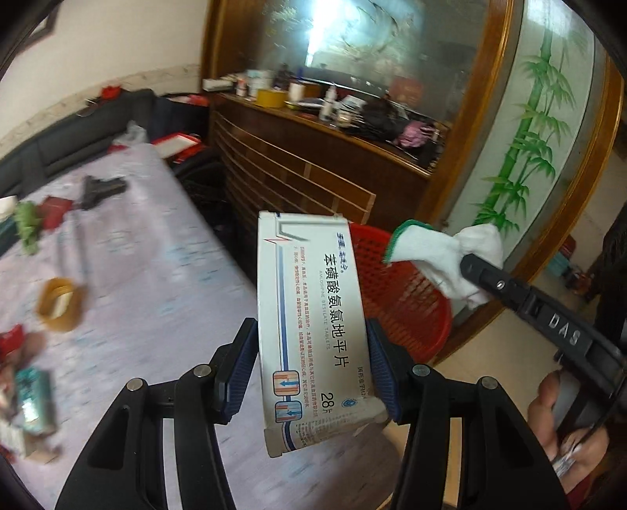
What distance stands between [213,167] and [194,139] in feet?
0.69

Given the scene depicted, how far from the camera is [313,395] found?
0.309ft

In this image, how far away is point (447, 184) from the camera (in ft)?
1.36

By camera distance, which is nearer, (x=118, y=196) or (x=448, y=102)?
(x=118, y=196)

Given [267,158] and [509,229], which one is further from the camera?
[267,158]

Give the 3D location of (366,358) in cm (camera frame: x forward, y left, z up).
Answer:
(10.4, -2.5, -4.5)

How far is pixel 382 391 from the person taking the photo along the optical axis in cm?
8.4

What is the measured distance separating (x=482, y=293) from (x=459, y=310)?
60.1cm

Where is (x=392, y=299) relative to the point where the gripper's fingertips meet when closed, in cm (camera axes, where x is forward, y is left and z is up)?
(23.0, -12.6, -2.5)

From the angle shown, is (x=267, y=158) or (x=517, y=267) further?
(x=267, y=158)

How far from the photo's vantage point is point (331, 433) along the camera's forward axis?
0.276ft

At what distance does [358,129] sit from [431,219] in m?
0.26

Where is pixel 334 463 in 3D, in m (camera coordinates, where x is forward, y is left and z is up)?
(0.153, -0.019, -0.174)

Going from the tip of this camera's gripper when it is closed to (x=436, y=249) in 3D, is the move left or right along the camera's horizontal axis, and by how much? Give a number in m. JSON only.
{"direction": "right", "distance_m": 0.088}

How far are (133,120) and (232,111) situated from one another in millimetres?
741

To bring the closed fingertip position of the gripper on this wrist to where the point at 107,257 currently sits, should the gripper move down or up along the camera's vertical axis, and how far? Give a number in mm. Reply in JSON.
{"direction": "up", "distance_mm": 39}

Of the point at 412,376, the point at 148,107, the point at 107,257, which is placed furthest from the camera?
the point at 148,107

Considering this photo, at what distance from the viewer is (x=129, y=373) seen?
168 mm

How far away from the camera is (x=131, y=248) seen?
0.28 meters

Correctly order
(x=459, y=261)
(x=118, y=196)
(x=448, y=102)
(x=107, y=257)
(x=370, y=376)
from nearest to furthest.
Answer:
(x=370, y=376)
(x=459, y=261)
(x=107, y=257)
(x=118, y=196)
(x=448, y=102)

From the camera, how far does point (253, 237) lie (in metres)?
1.02

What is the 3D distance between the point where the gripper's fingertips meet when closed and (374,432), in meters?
0.15

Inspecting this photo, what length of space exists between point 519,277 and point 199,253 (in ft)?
1.87

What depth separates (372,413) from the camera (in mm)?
91

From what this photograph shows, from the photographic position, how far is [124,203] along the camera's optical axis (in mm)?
339

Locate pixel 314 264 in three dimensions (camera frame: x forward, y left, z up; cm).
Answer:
(11.8, -0.1, -0.1)

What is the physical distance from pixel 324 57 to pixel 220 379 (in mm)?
907
